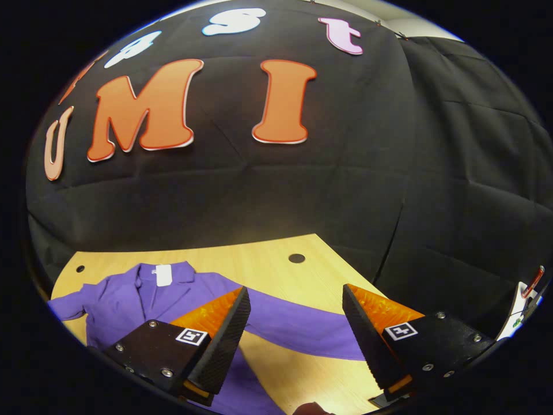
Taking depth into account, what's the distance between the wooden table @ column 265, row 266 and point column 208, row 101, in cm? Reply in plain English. Measured point to point, the wooden table @ column 265, row 266 and point column 208, row 101 are 52.9 centimetres apart.
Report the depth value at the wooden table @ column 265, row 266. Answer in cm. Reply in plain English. Measured from the camera, the wooden table @ column 265, row 266 is 51.0 centimetres away.
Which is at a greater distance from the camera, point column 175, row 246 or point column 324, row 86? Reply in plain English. Out of point column 175, row 246 and point column 324, row 86, the one further from the camera is point column 175, row 246.
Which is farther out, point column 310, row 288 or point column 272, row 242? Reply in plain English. Between point column 272, row 242 and point column 310, row 288, the one that lies farther from the camera is point column 272, row 242.
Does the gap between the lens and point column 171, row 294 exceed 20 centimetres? yes
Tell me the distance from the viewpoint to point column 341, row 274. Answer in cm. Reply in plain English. From the lens, point column 341, row 274 is about 45.9 centimetres away.
